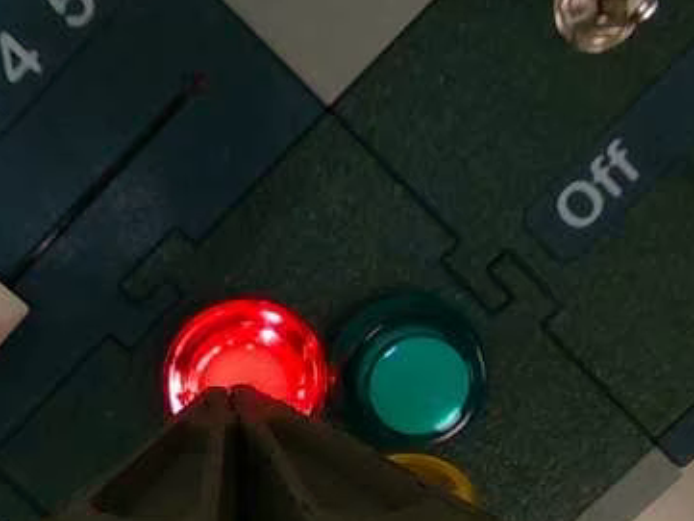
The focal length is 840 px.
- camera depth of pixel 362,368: 16.8 centimeters
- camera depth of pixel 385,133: 16.7 centimeters
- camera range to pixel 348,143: 16.6 centimeters
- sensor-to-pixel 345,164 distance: 16.6 centimeters
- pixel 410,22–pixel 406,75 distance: 1.0 centimeters
